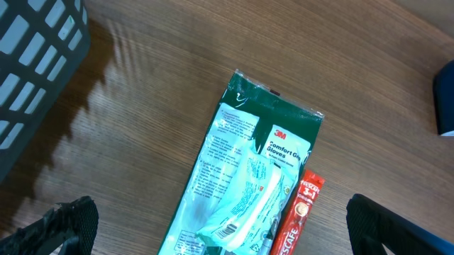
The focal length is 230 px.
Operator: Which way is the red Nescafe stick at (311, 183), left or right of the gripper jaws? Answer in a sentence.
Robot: Relative to my fingers, the red Nescafe stick is on my right.
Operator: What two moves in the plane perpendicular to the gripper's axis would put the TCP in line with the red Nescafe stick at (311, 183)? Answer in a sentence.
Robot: In the gripper's own frame, pointing the fingers straight at the red Nescafe stick at (311, 183) calls for a shift of 11.0cm to the right and 12.7cm down.
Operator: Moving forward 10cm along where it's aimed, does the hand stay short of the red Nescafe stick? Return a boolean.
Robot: true
